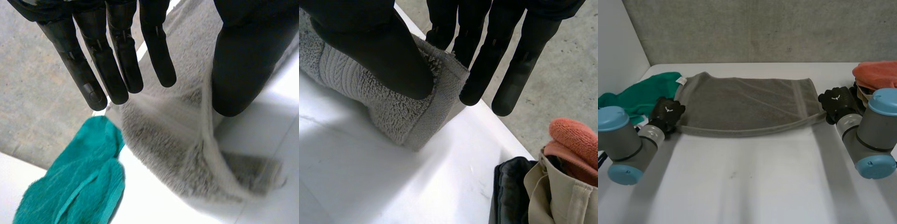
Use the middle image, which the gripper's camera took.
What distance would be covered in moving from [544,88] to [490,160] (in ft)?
1.097

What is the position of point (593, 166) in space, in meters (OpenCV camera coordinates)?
(0.148, 0.057, 0.184)

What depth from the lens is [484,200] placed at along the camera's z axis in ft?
0.798

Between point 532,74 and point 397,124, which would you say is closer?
point 397,124

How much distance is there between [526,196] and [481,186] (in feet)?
0.208

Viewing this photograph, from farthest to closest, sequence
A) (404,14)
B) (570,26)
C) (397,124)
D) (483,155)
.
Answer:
(404,14) → (570,26) → (483,155) → (397,124)

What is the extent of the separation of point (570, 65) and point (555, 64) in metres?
0.038

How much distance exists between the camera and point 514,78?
0.395 ft

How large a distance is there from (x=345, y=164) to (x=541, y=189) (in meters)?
0.209

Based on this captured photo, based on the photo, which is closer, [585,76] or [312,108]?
[312,108]

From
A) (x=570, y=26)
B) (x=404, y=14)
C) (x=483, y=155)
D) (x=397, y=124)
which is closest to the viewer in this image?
(x=397, y=124)

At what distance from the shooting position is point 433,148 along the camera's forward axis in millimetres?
239

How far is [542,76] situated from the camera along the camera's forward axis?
54.1 centimetres

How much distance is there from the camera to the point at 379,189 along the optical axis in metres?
0.150

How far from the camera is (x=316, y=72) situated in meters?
0.158

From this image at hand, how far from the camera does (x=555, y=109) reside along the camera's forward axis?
1.804 ft

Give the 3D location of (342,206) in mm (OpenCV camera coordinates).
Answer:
(-71, 65, 124)

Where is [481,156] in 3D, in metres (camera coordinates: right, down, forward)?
(0.060, 0.081, 0.322)

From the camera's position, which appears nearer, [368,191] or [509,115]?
[368,191]

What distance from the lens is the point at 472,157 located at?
0.295 metres

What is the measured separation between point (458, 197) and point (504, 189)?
0.277 feet

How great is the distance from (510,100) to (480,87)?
0.075 ft

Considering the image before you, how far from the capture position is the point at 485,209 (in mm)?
233
